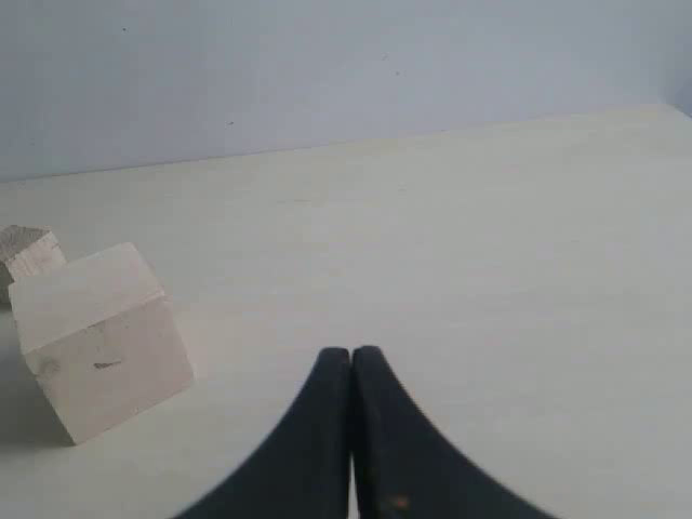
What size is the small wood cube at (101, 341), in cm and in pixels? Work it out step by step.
Physical size ≈ 10.6 cm
Edges: (64, 266), (137, 412)
Size in pixels = sqrt((137 - 64)^2 + (412 - 266)^2) = 163 px
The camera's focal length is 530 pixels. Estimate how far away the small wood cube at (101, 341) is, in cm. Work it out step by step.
Distance = focal length * physical size / size in pixels = 530 * 10.6 / 163 = 34.5 cm
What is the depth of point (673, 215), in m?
0.49
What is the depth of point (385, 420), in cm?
8.5
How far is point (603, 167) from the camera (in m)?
0.57
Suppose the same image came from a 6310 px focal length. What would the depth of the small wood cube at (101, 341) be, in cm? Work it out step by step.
Distance = focal length * physical size / size in pixels = 6310 * 10.6 / 163 = 410.3 cm
